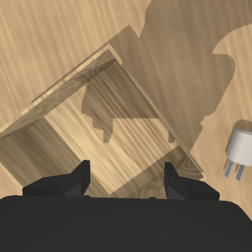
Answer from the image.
My fingers vs the charger at (242,151): how far apart, left to right?
Options: 11 centimeters left | 11 centimeters right
11 centimeters right
How far away does the charger at (242,151) sit from the point where this was shot?
Options: 4 centimeters | 8 centimeters | 2 centimeters | 16 centimeters
16 centimeters
